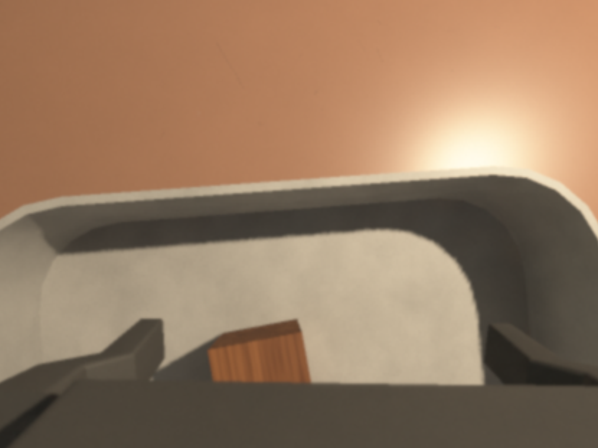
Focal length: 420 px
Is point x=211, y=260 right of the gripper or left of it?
Left
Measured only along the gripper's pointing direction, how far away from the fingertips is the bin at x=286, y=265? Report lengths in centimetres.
About 10.3 centimetres
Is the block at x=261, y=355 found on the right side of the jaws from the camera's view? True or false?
False
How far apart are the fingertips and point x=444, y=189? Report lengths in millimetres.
About 117 millimetres
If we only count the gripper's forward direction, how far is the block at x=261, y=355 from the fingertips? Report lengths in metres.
About 0.044 metres
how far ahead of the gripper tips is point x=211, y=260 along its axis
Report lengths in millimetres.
About 102 millimetres
